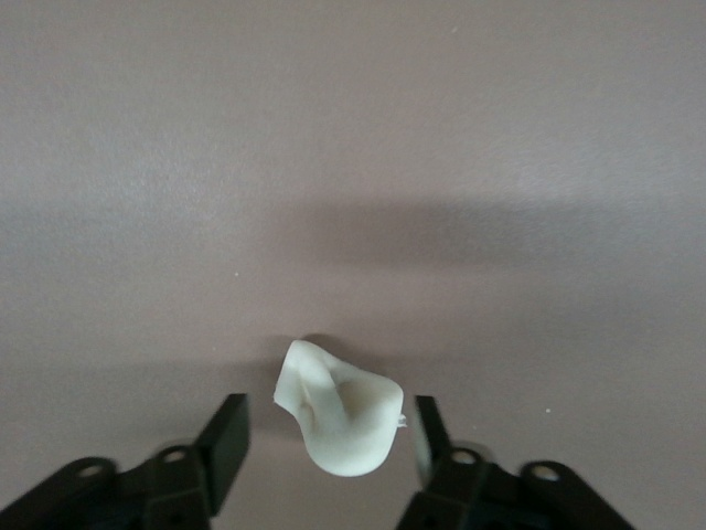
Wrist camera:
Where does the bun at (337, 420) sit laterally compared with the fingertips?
right: 0.002 m
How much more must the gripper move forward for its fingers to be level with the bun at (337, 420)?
0.016 m
